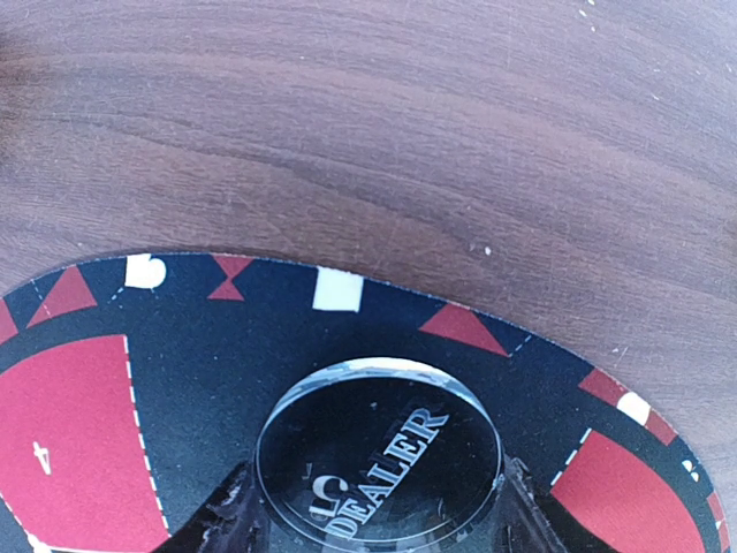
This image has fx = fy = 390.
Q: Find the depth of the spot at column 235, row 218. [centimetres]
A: ~10.2 centimeters
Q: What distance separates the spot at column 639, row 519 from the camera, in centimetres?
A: ~9.4 centimeters
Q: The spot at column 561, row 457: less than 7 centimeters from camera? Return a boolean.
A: false
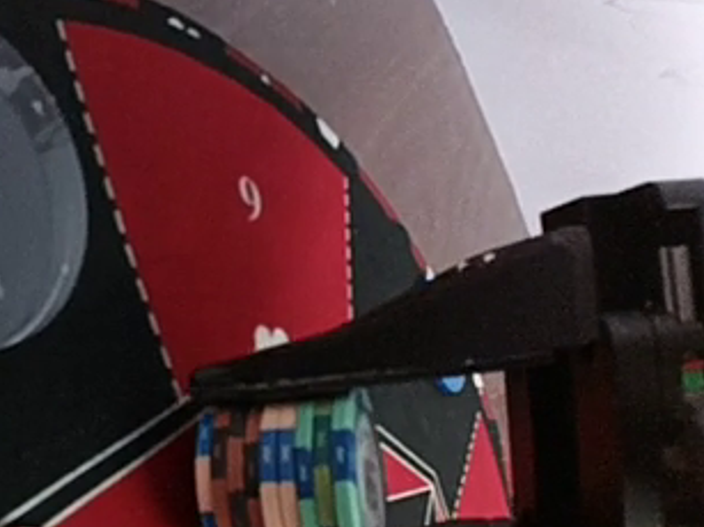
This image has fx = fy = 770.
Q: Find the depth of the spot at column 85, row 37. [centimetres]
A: ~16.4 centimeters
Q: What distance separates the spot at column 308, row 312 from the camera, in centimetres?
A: ~22.5 centimeters
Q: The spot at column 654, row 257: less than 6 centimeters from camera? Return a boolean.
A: false
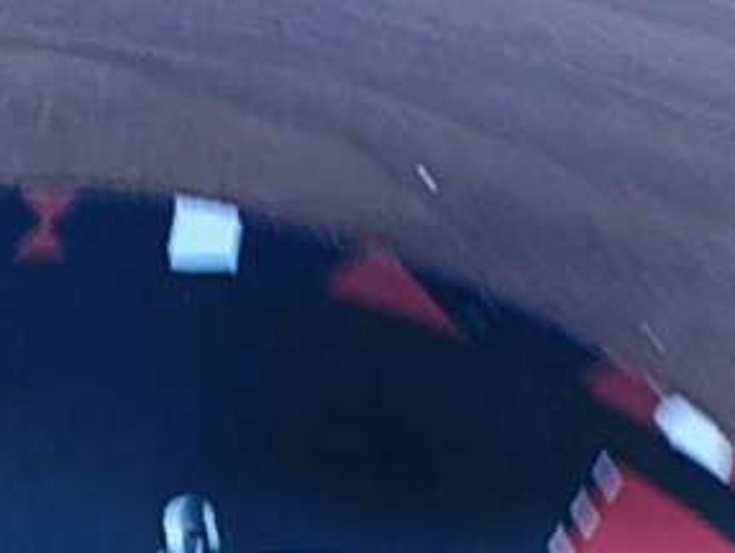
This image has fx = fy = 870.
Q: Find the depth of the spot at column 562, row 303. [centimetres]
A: ~15.1 centimeters
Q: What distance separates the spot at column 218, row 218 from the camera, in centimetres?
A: ~14.9 centimeters
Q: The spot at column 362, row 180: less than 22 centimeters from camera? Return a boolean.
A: true
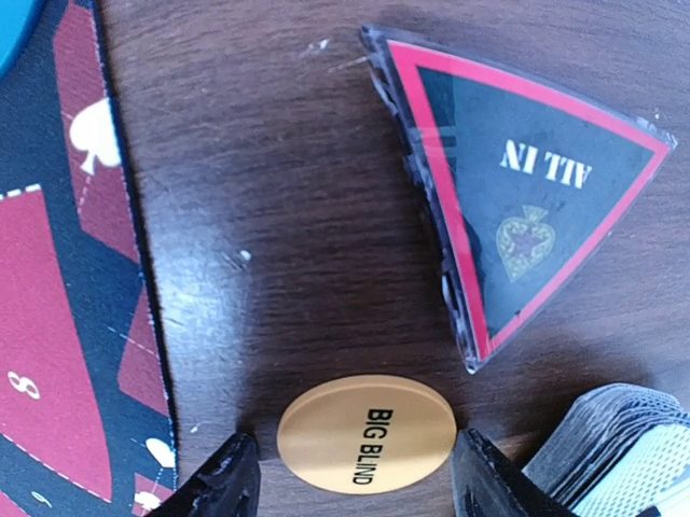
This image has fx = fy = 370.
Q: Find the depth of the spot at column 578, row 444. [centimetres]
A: ~7.3 centimeters
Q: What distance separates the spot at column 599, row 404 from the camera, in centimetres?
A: ~7.6 centimeters
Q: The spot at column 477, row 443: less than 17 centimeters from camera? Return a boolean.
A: true
